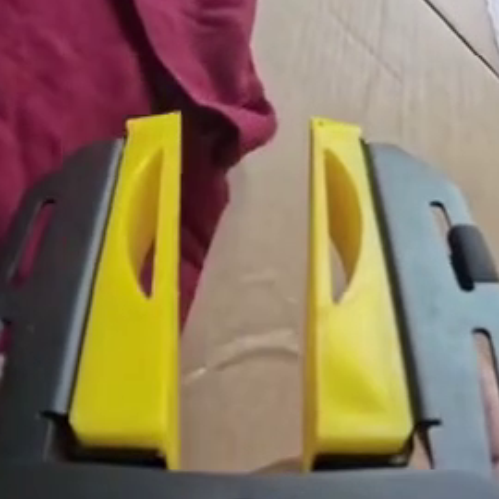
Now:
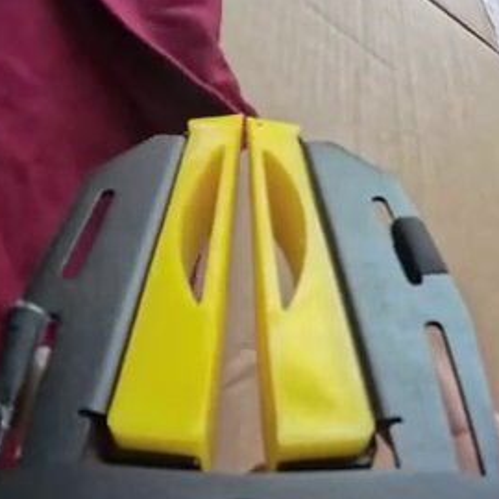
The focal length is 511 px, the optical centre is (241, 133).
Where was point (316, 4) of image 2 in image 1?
[339, 13]
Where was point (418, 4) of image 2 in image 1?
[432, 23]
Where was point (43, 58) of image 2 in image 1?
[85, 38]
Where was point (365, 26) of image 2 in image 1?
[381, 40]
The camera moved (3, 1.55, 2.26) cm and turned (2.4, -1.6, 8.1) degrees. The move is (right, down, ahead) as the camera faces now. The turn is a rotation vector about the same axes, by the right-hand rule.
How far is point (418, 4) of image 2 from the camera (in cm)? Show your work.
In image 1: (432, 23)
Lens distortion: too large to triangulate
Depth by eye ≈ 83.8 cm
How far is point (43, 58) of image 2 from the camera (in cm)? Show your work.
In image 1: (85, 38)
Lens distortion: too large to triangulate
Depth by eye ≈ 36.2 cm
